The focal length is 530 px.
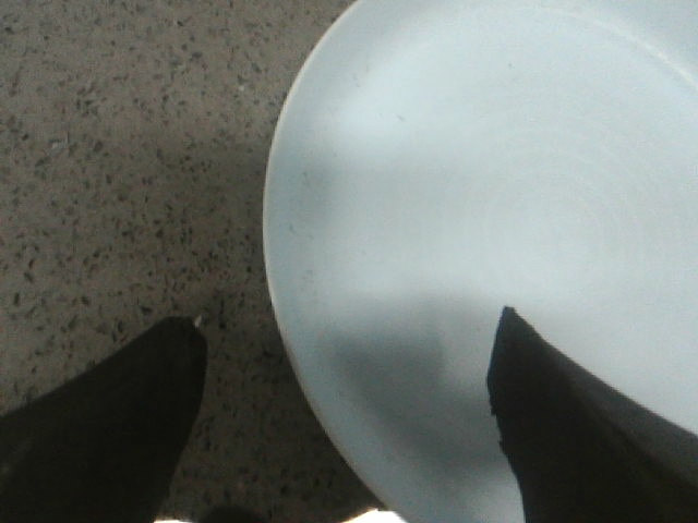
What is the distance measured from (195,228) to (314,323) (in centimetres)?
4.5

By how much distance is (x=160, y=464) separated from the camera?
96 millimetres

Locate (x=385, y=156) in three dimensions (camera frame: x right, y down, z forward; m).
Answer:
(0.011, -0.026, 0.172)

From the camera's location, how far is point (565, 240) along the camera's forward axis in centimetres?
17.5

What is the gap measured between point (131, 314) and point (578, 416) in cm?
11.8

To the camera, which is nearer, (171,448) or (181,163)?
(171,448)

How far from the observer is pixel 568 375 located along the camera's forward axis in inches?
3.50

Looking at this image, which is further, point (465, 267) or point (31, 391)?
point (465, 267)

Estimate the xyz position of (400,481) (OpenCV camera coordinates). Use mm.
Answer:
(14, 65, 144)

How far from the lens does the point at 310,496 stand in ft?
0.480

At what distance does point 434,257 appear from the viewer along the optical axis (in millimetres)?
167

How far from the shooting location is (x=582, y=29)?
19.7cm

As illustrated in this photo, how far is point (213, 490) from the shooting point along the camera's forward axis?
0.469 feet

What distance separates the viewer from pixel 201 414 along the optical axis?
14.6 centimetres

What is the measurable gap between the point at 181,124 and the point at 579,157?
0.132 metres

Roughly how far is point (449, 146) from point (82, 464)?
13.9 cm

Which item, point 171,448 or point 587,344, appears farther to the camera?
point 587,344

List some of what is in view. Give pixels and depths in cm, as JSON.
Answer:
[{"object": "plate", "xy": [492, 196], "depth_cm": 17.5}]
